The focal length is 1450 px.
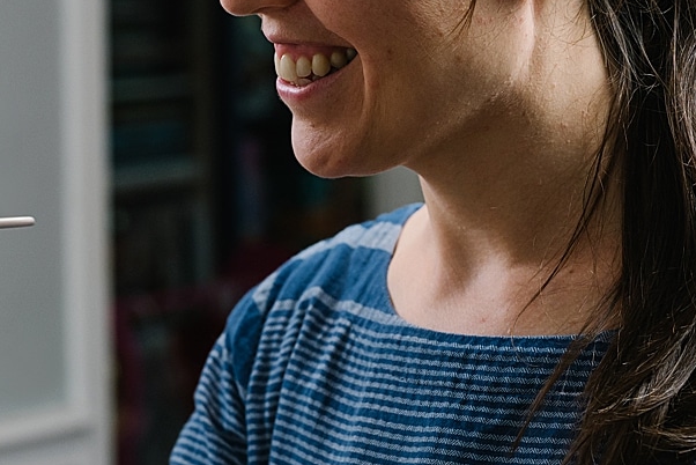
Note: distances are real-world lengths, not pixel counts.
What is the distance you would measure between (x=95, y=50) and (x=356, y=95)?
1.52 meters

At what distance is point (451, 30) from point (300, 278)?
12.4 inches

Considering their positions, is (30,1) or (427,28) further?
(30,1)

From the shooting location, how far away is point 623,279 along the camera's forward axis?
94 centimetres

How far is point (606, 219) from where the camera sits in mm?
963

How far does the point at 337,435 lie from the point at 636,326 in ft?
0.74

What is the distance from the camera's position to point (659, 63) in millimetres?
968

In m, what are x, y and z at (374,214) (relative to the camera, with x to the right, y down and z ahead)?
(0.06, -0.04, 3.25)

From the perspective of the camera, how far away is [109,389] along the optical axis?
246 cm

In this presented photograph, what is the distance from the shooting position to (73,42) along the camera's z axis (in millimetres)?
2300

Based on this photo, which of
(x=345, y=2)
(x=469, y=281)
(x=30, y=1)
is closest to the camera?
(x=345, y=2)

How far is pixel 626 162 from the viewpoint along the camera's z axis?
3.15 feet

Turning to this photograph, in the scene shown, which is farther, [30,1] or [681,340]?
[30,1]

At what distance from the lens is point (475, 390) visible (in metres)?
0.97

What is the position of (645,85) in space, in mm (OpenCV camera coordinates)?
(191, -96, 961)

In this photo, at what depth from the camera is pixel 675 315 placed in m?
0.91

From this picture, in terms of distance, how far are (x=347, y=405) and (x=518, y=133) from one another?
233 mm

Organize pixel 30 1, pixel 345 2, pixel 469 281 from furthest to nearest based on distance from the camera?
pixel 30 1, pixel 469 281, pixel 345 2

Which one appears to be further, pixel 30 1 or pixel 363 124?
pixel 30 1

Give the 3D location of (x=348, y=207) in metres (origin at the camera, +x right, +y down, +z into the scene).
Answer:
(0.00, -0.07, 3.82)

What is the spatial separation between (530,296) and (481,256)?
0.15ft

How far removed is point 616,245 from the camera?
0.96 m

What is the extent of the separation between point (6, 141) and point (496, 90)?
4.86 feet
